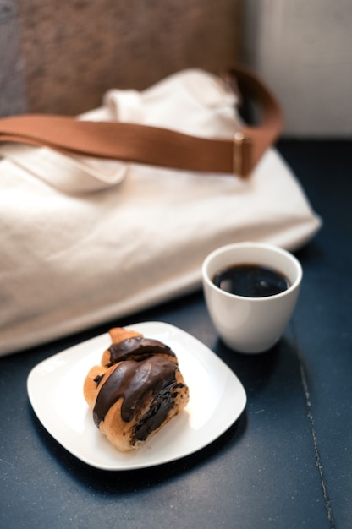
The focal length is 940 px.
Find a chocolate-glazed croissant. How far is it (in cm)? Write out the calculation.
Location: (134, 399)
Endpoints: (93, 416), (183, 379)
Size in pixels = √((183 - 93)² + (416 - 379)²) = 97 px
Real size ≈ 7.5 cm
Distance = focal length × real size / size in pixels = 940 × 7.5 / 97 = 72.7 cm
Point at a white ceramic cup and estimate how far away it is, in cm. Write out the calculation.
Location: (250, 311)
Endpoints: (248, 352), (253, 242)
Size in pixels = √((253 - 248)² + (352 - 242)²) = 110 px
Real size ≈ 9.5 cm
Distance = focal length × real size / size in pixels = 940 × 9.5 / 110 = 81.2 cm
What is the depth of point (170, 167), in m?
0.94
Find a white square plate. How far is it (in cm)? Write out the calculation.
Location: (173, 437)
Endpoints: (32, 405), (245, 398)
Size in pixels = √((245 - 32)² + (405 - 398)²) = 213 px
Real size ≈ 17.4 cm
Distance = focal length × real size / size in pixels = 940 × 17.4 / 213 = 76.8 cm
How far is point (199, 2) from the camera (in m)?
1.16
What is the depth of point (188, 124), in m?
1.01
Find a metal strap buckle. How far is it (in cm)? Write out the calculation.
Location: (242, 155)
Endpoints: (240, 131), (243, 177)
Size in pixels = √((243 - 240)² + (177 - 131)²) = 46 px
Real size ≈ 4.7 cm
Distance = focal length × real size / size in pixels = 940 × 4.7 / 46 = 96.0 cm
